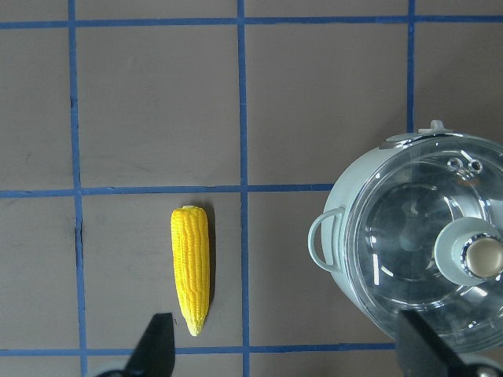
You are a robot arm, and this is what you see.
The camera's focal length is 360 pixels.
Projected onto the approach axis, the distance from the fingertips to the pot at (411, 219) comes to 0.300 m.
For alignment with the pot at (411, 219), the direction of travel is right.
